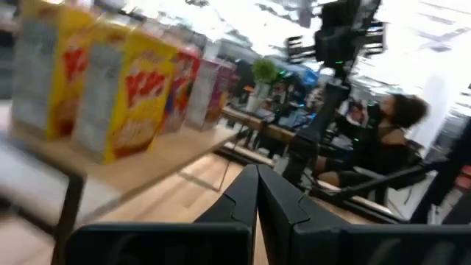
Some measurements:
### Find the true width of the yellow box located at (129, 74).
Close to 8 centimetres.

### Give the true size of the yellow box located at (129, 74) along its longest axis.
12 centimetres end to end.

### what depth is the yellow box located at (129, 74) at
About 21 centimetres from the camera.

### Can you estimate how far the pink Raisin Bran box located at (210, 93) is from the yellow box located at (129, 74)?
Looks like 21 centimetres.

